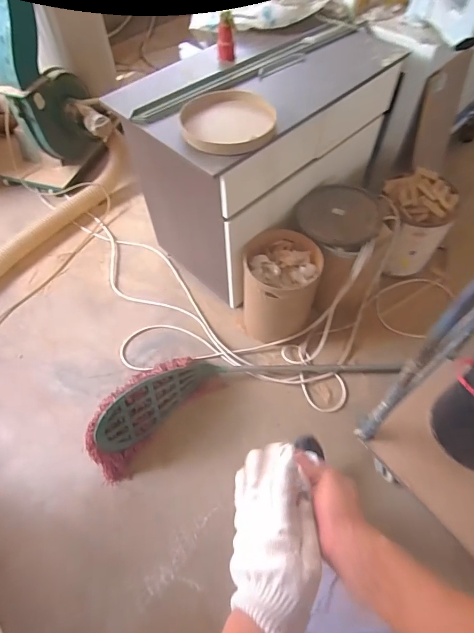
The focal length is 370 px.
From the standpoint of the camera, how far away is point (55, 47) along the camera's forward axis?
1853 millimetres

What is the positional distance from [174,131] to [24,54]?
1084mm

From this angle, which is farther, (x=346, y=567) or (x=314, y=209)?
(x=314, y=209)

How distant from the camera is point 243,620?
0.352 meters

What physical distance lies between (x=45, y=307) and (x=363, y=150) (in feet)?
5.244

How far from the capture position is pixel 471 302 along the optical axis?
2.331 feet

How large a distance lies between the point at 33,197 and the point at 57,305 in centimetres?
78.5

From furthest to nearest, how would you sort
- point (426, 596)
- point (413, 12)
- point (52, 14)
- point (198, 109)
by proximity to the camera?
point (52, 14)
point (413, 12)
point (198, 109)
point (426, 596)

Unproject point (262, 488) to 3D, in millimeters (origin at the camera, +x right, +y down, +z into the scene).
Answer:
(30, 198, 422)

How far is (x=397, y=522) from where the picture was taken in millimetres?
1241

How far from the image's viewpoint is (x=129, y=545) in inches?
48.20

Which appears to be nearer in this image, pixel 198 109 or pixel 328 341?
pixel 198 109

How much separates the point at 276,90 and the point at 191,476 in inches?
55.44

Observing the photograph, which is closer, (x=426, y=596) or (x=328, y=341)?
(x=426, y=596)

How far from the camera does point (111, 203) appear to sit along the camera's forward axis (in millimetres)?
2042

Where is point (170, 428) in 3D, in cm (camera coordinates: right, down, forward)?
(-25.6, 42.7, 139.8)

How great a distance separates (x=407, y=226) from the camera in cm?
150.5

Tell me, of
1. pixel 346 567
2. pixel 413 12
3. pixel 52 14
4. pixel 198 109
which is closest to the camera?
pixel 346 567

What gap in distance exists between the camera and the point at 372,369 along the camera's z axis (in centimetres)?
150.4

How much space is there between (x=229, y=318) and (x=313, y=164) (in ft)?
2.368

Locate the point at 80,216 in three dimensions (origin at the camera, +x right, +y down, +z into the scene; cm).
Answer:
(-88.4, -56.5, 206.4)

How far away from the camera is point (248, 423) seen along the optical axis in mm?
1418

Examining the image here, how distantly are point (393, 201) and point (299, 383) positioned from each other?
81.3 cm
